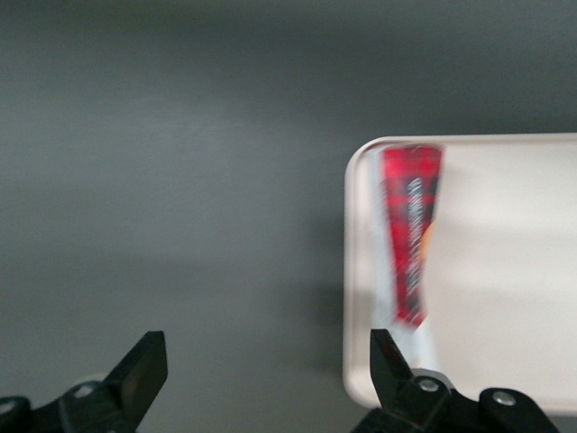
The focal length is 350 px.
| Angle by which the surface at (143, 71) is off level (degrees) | 0 |
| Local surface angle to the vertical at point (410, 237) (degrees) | 72 |
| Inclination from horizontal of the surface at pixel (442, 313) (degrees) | 0 |
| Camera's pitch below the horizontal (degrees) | 80 |
